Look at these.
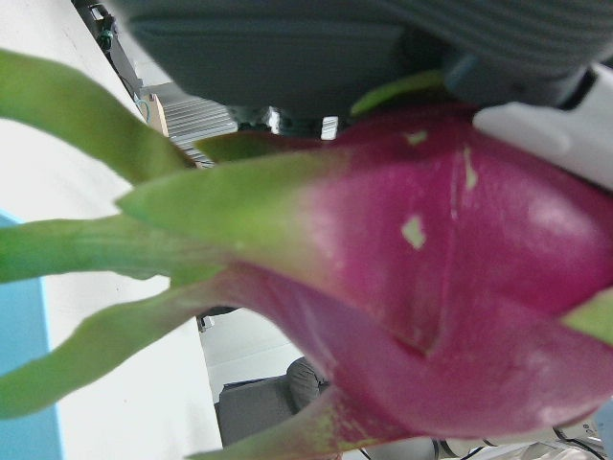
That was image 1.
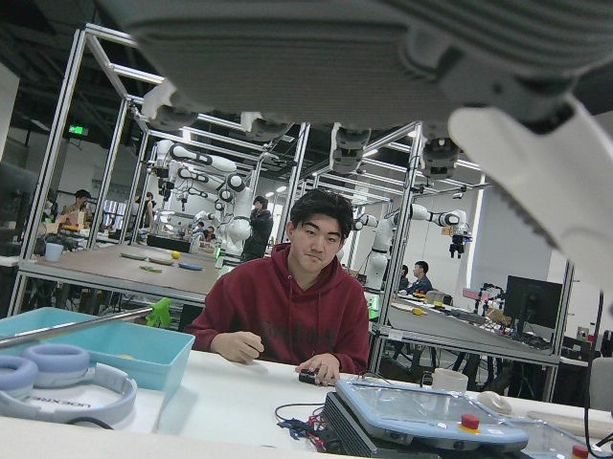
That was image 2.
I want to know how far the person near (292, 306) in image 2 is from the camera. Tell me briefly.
Looks like 1239 mm.
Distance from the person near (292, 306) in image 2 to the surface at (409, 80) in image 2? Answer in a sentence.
I get 1185 mm.
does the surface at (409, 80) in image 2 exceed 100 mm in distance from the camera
Nope.
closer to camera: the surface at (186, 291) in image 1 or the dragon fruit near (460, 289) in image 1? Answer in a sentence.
That's the dragon fruit near (460, 289) in image 1.
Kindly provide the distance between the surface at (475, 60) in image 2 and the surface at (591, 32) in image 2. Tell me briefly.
~16 mm
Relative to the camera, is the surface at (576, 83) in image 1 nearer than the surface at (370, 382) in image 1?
Yep.
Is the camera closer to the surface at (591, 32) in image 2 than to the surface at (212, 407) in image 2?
Yep.
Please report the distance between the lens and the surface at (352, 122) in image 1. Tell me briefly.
94 mm or so.
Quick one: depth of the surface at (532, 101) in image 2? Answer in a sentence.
I'd say 76 mm.
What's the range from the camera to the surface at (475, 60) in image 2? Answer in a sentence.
I'd estimate 73 mm.
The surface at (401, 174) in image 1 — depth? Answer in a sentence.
The surface at (401, 174) in image 1 sits about 79 mm away.
